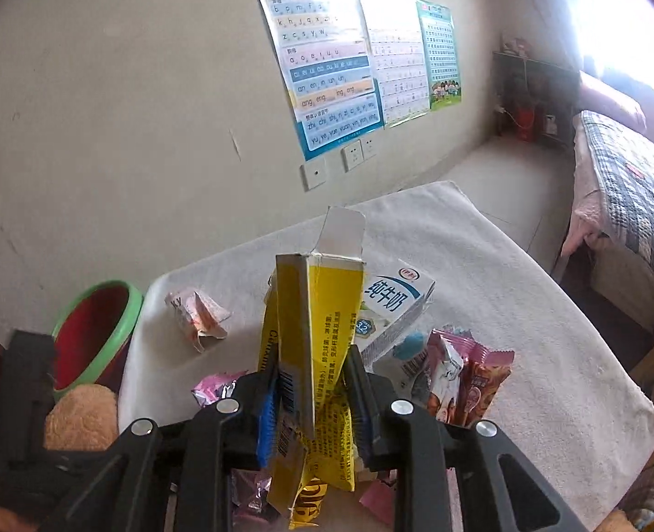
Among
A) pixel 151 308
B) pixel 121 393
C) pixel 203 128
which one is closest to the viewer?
pixel 121 393

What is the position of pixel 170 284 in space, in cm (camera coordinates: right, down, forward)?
(-25.2, 2.7, 40.6)

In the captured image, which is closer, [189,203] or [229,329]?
[229,329]

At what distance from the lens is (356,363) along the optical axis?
3.68 inches

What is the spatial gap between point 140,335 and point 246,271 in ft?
0.58

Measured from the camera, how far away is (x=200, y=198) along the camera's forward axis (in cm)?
64.2

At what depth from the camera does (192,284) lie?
15.44 inches

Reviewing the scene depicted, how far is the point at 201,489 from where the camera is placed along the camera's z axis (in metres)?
0.04

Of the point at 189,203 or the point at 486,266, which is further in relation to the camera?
the point at 189,203

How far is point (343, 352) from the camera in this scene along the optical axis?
9.1 cm

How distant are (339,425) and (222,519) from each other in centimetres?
6.0

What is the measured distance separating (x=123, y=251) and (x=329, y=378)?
2.181 ft

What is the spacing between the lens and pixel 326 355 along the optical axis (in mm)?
90

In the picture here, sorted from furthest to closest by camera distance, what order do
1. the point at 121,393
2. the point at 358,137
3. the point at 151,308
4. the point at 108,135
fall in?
1. the point at 358,137
2. the point at 108,135
3. the point at 151,308
4. the point at 121,393

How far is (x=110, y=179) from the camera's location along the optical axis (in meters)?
0.46

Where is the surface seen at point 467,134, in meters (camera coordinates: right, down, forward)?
(0.895, -0.848, 1.503)

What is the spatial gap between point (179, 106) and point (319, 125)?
42.7 centimetres

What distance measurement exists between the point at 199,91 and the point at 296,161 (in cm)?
35.8

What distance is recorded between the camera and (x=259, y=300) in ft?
1.12

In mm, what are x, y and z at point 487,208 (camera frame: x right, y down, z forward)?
(749, -276, 1152)

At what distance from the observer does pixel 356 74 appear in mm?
793

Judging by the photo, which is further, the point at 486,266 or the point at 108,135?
the point at 108,135

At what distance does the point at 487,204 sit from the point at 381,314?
1219 mm
